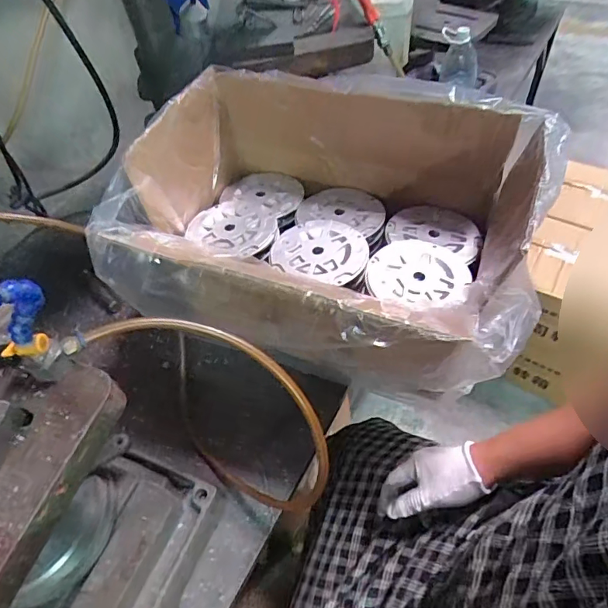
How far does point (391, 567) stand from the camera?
21.65 inches

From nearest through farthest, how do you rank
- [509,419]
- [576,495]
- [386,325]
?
[576,495], [386,325], [509,419]

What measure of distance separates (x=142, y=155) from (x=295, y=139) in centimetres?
23.6

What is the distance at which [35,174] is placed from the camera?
1.173 meters

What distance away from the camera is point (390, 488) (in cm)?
56.9

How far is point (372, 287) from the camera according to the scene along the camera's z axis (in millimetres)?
626

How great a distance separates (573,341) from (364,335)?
3.027 feet

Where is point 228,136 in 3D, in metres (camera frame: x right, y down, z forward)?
(-0.122, -0.272, 0.771)

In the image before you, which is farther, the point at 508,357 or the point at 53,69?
the point at 53,69

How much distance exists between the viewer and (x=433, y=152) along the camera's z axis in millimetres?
677

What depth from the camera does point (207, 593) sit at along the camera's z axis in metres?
0.594

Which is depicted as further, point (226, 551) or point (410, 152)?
point (410, 152)

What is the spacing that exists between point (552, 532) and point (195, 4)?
3.251ft

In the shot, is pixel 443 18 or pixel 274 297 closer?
pixel 274 297

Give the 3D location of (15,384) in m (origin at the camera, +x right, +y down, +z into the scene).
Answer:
(-0.263, 0.073, 0.436)

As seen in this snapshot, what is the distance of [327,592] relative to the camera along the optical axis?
1.972ft

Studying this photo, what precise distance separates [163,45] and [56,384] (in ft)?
2.208

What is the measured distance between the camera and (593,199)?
123.3 cm

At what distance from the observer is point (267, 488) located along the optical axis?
0.660 meters

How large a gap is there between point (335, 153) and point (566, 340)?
807 millimetres

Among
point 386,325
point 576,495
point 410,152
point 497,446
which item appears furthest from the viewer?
point 410,152

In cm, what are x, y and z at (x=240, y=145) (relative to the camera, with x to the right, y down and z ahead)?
(-10.5, -26.0, 78.1)

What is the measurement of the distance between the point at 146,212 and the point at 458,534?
1.813ft
